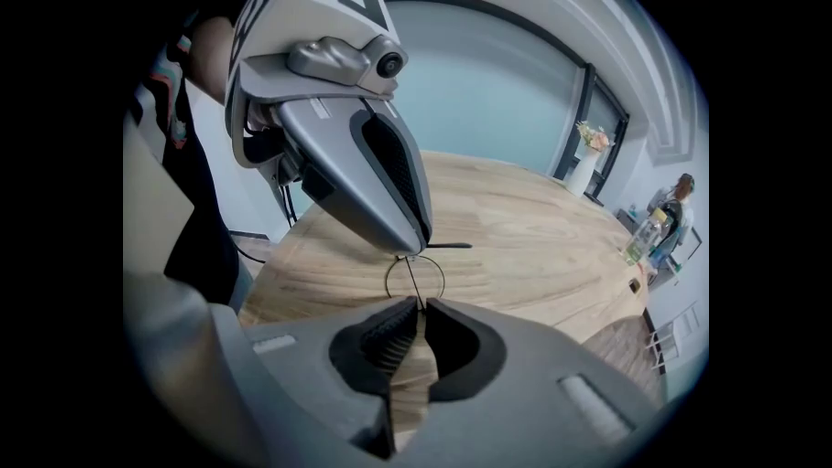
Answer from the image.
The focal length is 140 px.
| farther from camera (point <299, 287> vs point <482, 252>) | Point <482, 252>. |
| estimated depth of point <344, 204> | 7.8 cm. |
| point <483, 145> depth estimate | 95.8 cm. |
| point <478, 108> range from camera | 77.1 cm. |
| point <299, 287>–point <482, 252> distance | 20.1 cm. |
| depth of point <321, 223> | 17.5 cm. |
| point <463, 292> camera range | 12.0 cm. |
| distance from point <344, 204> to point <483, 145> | 125.2 cm. |
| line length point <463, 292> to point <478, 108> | 123.2 cm. |
